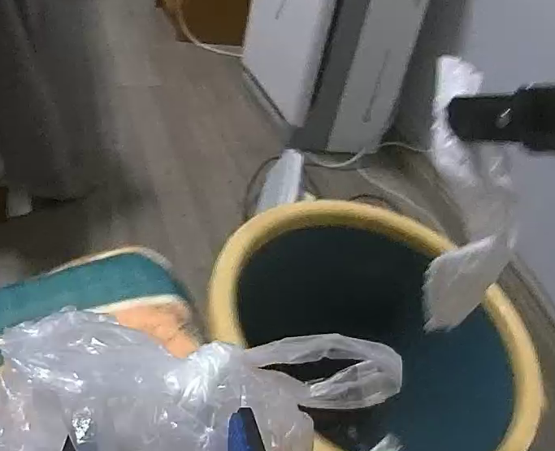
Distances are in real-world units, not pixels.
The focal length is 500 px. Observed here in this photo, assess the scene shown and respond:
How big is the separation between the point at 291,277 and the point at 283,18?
31.02 inches

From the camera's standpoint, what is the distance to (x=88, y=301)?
1.006 feet

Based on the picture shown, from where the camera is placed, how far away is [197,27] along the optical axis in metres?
1.462

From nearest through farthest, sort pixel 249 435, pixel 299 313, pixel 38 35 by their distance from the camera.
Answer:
pixel 249 435 → pixel 299 313 → pixel 38 35

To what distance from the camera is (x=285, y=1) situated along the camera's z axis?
1.019m

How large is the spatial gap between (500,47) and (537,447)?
683 millimetres

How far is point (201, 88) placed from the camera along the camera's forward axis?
47.73 inches

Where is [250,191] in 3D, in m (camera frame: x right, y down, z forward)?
(-0.046, -0.060, 0.890)

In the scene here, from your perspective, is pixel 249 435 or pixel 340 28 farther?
pixel 340 28

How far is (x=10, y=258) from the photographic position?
0.630 meters

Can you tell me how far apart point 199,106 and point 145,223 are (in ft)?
1.522

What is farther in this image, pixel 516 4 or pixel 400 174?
pixel 400 174

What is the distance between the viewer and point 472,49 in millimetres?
914

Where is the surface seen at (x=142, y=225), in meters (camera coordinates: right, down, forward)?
(-0.207, -0.002, 0.754)

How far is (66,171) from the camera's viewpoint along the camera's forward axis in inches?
28.40

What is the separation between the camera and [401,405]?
0.480 meters

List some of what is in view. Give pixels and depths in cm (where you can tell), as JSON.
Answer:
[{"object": "clear crumpled plastic bag", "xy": [136, 396]}, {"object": "bin", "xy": [526, 371], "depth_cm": 34.0}, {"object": "tissue", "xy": [469, 274], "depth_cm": 19.6}]

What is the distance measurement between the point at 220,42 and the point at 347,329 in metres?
1.261
